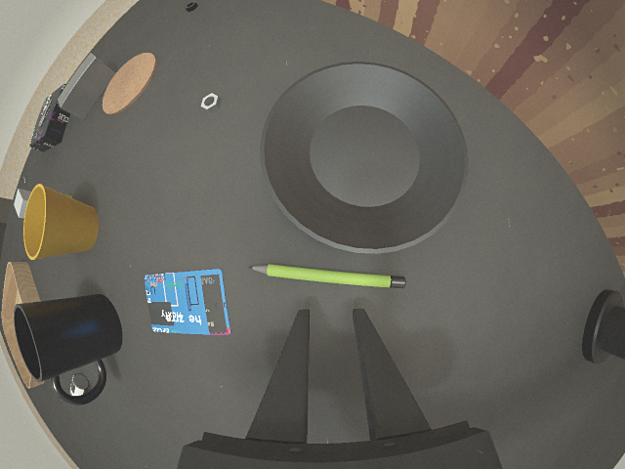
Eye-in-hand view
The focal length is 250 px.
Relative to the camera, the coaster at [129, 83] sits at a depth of 21.3 centimeters.
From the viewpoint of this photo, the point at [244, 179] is 18.9 centimeters away.
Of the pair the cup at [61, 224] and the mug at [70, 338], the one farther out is the cup.
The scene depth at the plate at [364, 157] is 17.7 centimeters.
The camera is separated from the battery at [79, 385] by 17.7 centimeters.
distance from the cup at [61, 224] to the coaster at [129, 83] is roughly 19.3 centimeters
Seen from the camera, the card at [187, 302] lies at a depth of 18.6 centimeters.
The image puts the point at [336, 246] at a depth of 15.6 centimeters.
